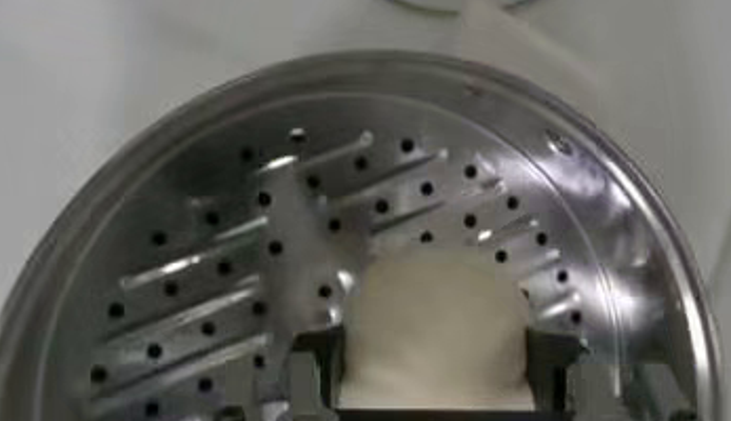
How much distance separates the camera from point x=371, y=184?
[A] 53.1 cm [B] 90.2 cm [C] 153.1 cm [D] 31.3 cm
D
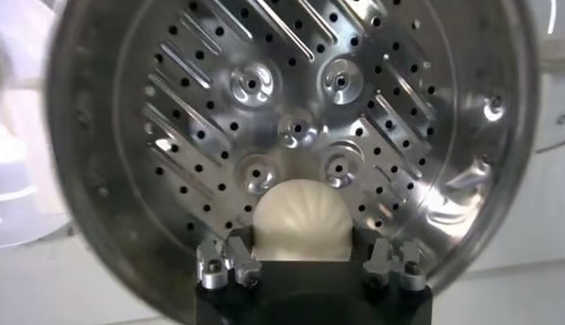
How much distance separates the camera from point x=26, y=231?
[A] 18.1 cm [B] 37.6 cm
B
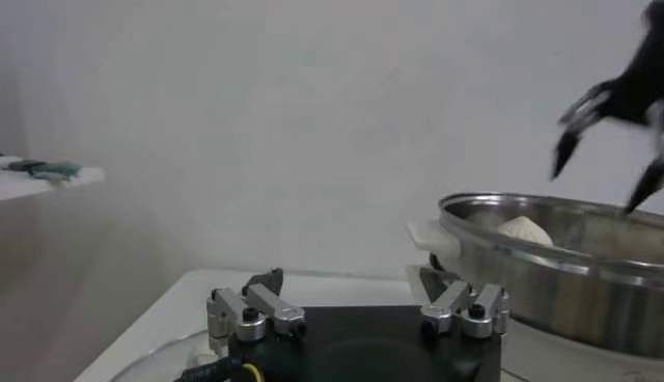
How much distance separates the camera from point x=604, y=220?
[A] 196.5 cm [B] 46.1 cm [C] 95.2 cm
B
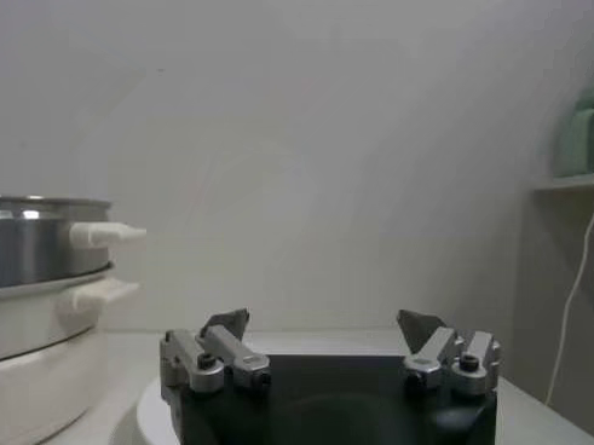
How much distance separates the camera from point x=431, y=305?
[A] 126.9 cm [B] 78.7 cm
B
